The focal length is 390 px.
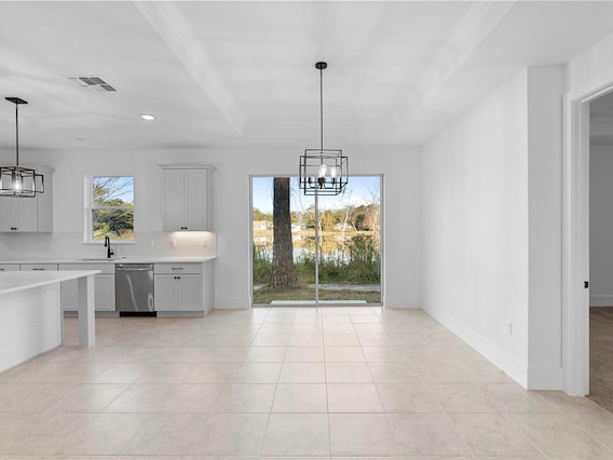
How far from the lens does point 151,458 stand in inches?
91.2

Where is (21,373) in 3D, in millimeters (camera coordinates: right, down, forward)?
(-2691, 1349, 3728)

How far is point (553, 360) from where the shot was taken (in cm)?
318

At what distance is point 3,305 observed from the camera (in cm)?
382

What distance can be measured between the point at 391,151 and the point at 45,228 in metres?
5.87

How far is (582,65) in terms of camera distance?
2941mm

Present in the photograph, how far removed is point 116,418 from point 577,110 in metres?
4.22

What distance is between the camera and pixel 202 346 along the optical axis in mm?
4509

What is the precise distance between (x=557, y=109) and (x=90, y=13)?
3.51 metres

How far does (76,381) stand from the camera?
11.5 ft

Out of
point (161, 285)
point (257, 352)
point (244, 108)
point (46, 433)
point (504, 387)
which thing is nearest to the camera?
point (46, 433)

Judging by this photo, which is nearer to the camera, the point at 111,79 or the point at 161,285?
the point at 111,79

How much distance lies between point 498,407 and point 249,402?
188cm

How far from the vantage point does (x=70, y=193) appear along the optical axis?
6.63 meters

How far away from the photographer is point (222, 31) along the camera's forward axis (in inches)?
121

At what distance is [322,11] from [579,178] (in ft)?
7.80

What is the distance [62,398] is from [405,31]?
4007 millimetres

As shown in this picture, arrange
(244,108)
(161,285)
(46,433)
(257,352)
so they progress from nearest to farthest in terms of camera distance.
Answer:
(46,433)
(257,352)
(244,108)
(161,285)

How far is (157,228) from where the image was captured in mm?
6586

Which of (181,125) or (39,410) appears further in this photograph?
(181,125)

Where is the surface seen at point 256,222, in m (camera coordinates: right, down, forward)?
(-0.87, -0.12, 6.76)

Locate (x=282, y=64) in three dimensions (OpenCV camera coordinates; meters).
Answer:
(-0.23, -1.56, 3.65)

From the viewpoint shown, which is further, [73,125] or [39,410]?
[73,125]
